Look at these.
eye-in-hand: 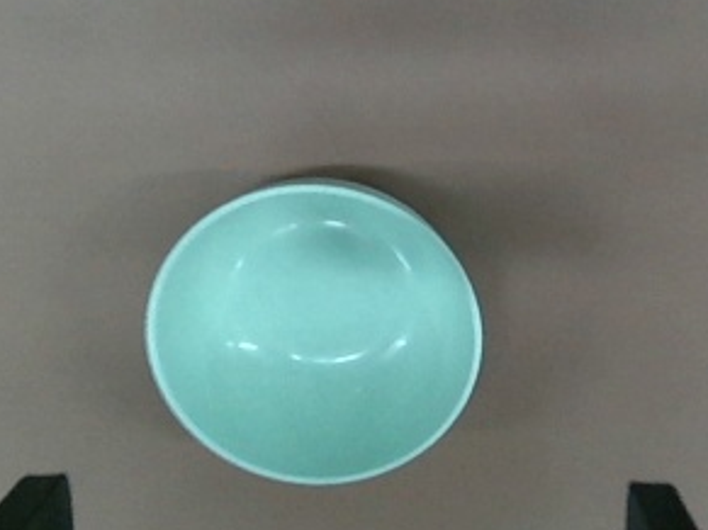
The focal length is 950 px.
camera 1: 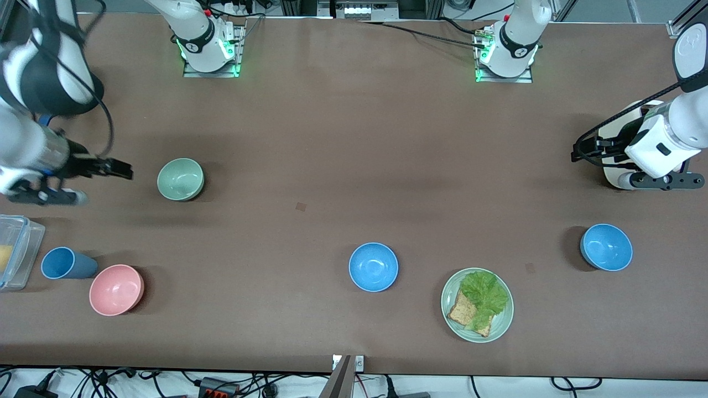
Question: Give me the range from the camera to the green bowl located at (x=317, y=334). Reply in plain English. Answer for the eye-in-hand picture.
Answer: The camera is separated from the green bowl located at (x=317, y=334) by 16.8 inches.

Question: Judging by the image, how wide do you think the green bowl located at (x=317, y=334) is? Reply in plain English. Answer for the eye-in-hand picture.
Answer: The width of the green bowl located at (x=317, y=334) is 5.3 inches.

